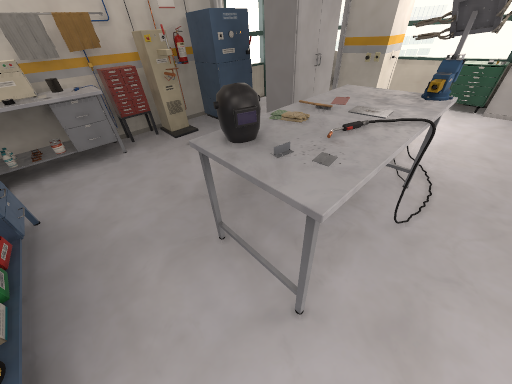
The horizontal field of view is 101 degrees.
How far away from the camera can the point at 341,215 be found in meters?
1.859

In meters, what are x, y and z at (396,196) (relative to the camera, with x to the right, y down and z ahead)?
(1.347, 0.043, 2.021)

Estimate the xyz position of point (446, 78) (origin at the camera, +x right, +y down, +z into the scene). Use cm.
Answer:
(132.6, -79.0, 146.8)

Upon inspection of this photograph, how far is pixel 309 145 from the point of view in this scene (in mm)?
1084

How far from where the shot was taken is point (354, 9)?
310.9 cm

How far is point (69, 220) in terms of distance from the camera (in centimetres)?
200.1

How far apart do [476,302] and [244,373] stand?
138.5cm

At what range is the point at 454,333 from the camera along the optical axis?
1.120m

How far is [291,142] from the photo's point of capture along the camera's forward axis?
112.4cm

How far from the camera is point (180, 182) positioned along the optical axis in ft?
7.927

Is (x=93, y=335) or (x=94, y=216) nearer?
(x=93, y=335)

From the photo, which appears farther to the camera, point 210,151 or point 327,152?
point 210,151

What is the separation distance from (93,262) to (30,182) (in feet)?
6.381

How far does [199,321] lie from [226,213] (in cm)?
91.7

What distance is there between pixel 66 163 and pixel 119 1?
2332 millimetres

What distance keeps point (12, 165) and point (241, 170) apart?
314.2 centimetres

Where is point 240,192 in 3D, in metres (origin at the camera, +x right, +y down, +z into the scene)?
(-0.162, 0.005, 2.204)

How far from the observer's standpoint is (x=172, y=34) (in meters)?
3.432

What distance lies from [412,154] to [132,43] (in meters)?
4.207

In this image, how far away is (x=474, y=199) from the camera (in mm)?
1929

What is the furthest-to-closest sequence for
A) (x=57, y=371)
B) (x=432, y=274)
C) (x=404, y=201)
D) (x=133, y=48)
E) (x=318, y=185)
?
(x=133, y=48)
(x=404, y=201)
(x=432, y=274)
(x=57, y=371)
(x=318, y=185)

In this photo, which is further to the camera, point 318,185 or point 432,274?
point 432,274

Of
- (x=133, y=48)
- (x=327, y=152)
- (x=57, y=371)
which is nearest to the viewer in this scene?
(x=327, y=152)
